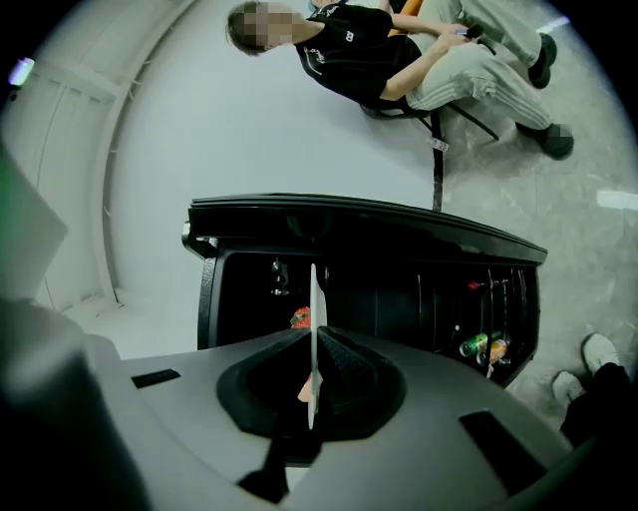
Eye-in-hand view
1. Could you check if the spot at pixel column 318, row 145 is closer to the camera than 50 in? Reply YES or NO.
YES
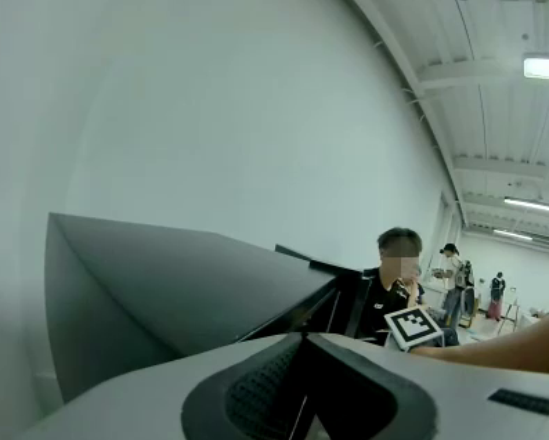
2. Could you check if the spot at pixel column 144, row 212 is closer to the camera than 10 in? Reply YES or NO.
NO
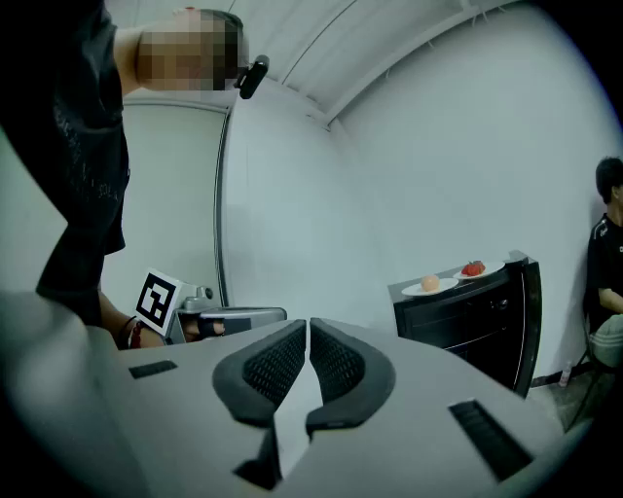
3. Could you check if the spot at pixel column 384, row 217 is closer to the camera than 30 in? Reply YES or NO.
NO
